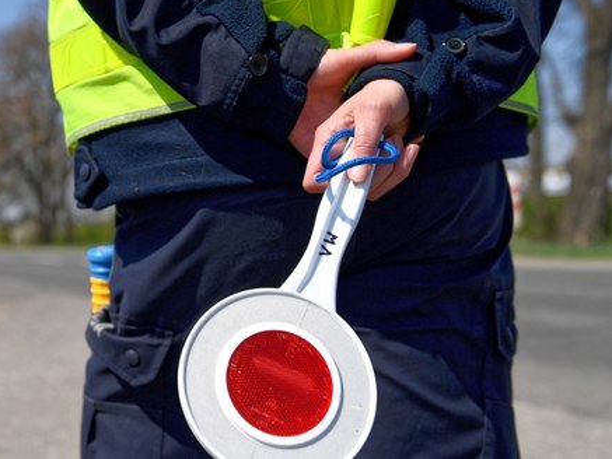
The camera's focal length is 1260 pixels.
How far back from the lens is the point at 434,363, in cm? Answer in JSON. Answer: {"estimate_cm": 97.2}
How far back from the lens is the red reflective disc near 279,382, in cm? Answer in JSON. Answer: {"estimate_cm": 94.2}
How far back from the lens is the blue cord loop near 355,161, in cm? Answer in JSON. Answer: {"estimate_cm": 94.4}
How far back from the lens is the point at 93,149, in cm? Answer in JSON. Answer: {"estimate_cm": 98.6}
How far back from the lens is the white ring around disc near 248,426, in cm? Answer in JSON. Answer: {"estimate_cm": 93.9}
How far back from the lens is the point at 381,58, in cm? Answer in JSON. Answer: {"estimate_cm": 95.7}
